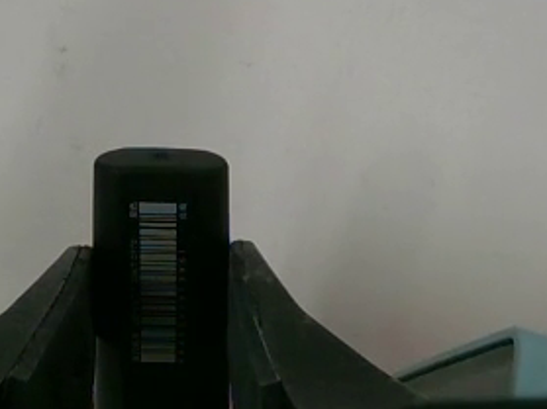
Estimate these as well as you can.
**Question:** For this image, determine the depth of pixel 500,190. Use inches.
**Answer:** 11.7in.

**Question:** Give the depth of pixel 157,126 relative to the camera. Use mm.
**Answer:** I'd say 284mm.

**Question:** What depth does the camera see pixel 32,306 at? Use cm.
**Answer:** Looks like 10.9cm.

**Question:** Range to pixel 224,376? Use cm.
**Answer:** Roughly 14.1cm.

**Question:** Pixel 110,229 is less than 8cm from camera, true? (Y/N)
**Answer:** N

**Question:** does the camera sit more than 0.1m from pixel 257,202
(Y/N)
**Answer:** Y

